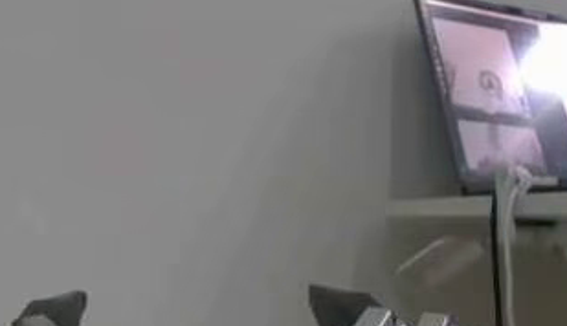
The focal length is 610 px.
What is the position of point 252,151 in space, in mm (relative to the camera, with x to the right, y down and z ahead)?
(-36, -13, 660)

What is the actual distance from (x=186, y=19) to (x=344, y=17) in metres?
0.20

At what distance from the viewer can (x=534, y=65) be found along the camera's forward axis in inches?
31.24

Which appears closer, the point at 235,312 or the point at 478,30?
the point at 235,312

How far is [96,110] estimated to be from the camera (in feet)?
1.92

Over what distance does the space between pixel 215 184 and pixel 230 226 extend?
47 millimetres

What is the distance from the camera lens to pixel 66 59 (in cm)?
57.5

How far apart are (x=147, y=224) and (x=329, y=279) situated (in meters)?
0.22

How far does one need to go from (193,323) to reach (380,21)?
0.42 m

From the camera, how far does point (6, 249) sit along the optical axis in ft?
1.76

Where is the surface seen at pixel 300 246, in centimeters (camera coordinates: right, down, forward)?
(1.5, 9.2, 67.5)

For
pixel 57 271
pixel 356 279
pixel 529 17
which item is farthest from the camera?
pixel 529 17

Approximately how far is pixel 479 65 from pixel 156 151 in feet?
1.28

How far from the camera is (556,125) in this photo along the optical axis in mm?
767

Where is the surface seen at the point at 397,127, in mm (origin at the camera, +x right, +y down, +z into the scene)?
(131, -42, 749)

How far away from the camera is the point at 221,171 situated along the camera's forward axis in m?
0.64

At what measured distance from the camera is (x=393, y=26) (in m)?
0.76

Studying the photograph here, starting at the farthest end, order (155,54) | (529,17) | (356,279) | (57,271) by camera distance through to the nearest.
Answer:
(529,17) → (356,279) → (155,54) → (57,271)

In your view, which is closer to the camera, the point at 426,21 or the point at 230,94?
the point at 230,94

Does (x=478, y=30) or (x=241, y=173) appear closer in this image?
(x=241, y=173)

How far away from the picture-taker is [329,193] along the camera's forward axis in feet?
2.29

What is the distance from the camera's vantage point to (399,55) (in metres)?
0.76

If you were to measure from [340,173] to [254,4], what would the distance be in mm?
213
